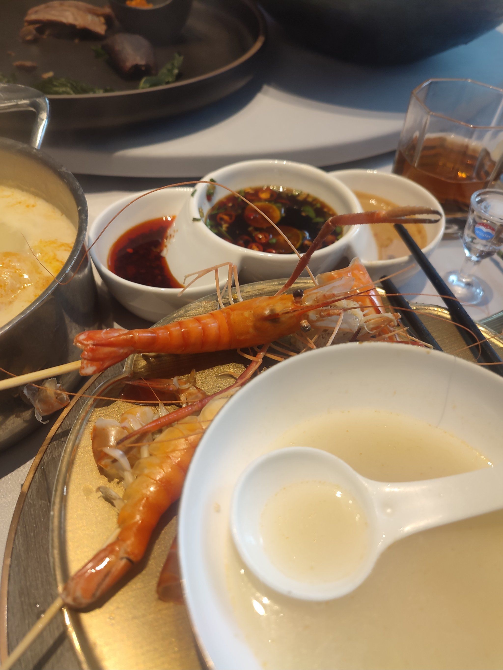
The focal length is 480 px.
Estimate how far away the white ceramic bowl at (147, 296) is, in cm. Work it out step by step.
Opposite edges: (134, 194), (163, 317)
Real size ≈ 7.8 cm
Size in pixels = √((163 − 134)² + (317 − 194)²) = 126 px
Distance = focal length × real size ÷ size in pixels = 480 × 7.8 ÷ 126 = 29.7 cm
